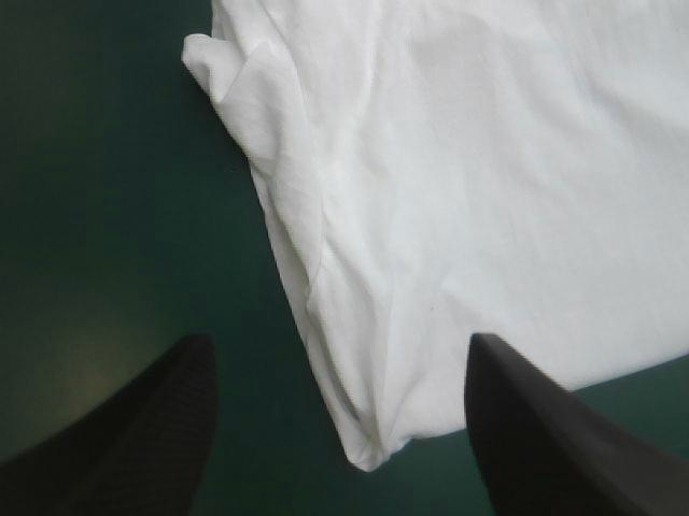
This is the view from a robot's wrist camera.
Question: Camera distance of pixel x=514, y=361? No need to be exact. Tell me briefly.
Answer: Pixel x=514, y=361 sits 4 inches from the camera.

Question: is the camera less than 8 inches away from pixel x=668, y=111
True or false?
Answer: False

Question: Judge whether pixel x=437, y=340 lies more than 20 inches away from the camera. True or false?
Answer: False

